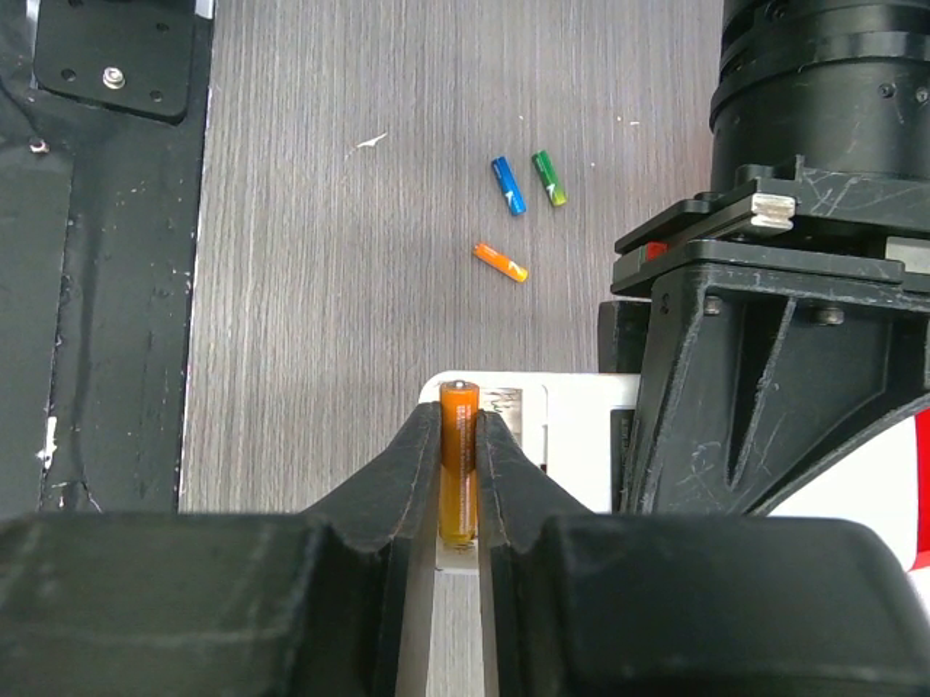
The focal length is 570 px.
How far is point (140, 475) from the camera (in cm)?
29.7
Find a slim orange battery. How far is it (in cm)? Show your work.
Pixel: (457, 395)
Edges: (458, 543), (460, 381)
Size in the image = √((460 - 458)² + (543 - 381)²) = 162 px
Actual size ≈ 3.9 cm
Distance = focal length · actual size / size in the image = 570 · 3.9 / 162 = 13.7 cm
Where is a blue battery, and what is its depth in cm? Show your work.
Pixel: (502, 170)
Edges: (498, 159), (520, 214)
Size in the image = √((520 - 498)² + (214 - 159)²) = 59 px
Actual size ≈ 4.2 cm
Distance = focal length · actual size / size in the image = 570 · 4.2 / 59 = 40.6 cm
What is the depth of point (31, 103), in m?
0.285
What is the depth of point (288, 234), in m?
0.343
